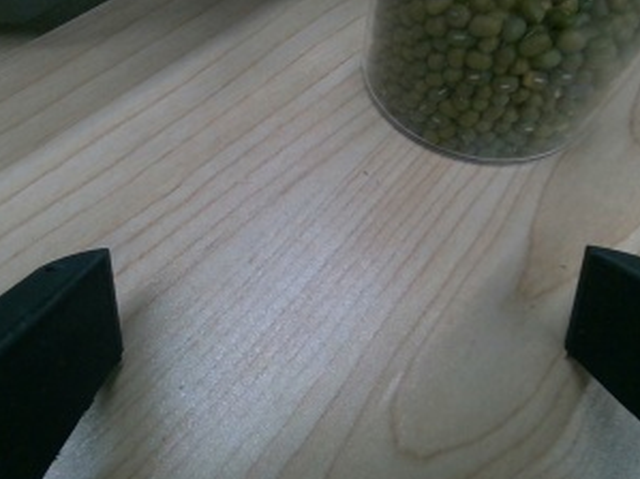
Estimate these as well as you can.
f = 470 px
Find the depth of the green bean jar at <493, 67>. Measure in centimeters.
9.2
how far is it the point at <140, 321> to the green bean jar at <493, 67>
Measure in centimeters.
8.6
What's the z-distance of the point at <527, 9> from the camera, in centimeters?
8.1
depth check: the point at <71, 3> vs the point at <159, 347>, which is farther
point at <71, 3>
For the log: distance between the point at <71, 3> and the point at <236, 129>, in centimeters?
6.5
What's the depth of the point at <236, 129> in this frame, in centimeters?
11.6
